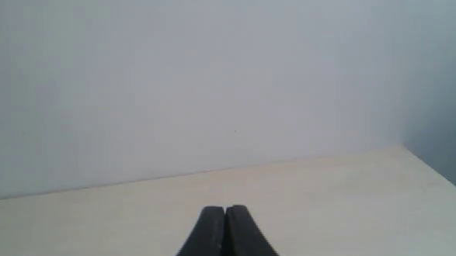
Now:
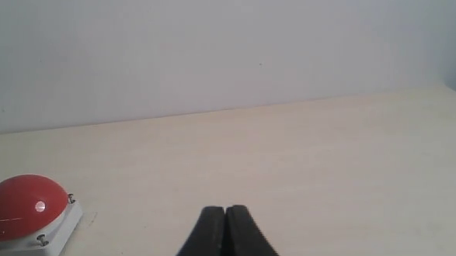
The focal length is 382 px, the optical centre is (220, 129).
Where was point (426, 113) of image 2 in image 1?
[386, 178]
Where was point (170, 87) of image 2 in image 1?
[151, 152]
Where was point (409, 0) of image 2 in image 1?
[367, 75]
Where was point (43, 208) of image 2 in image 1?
out of view
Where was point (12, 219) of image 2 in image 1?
out of view
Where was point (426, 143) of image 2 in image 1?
[386, 211]
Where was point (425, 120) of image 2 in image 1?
[385, 185]
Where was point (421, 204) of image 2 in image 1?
out of view
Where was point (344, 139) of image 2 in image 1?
[313, 206]
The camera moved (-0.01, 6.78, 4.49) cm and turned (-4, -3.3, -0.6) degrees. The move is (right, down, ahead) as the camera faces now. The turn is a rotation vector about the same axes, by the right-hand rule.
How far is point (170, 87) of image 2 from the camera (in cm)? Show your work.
Same point in image 1: (151, 152)
Lens distortion: small
With the camera's turn undone = (151, 152) rotated by (4, 3.3, 0.6) degrees = (174, 125)
Parallax in y = 125 − 87 = 38 px
Pixels from centre = 125 − 129 = -4 px
Depth = (focal length × move down − pixels from centre × move ahead) / parallax = (382 × 6.78 − (-4) × 4.49) / 38 = (2589.96 − (-17.96)) / 38 = 2607.92 / 38 = 68.6 cm
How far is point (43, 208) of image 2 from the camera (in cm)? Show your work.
Same point in image 1: out of view, so can't triangulate
Depth ≈ 39.2 cm
